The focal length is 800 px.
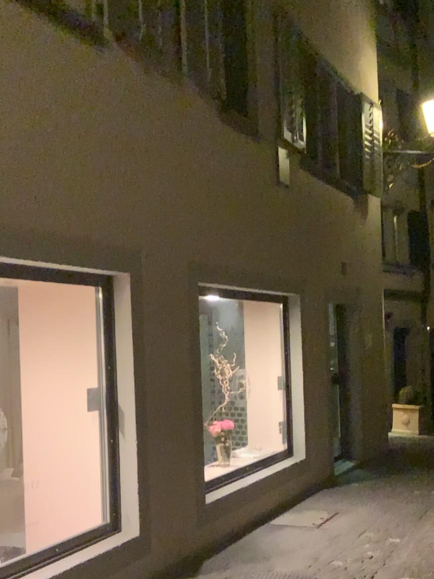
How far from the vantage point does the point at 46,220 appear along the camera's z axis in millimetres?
4403

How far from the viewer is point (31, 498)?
455 cm

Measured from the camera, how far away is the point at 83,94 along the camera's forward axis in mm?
4828

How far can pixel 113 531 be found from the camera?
16.1ft

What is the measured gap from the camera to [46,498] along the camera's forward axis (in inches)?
182
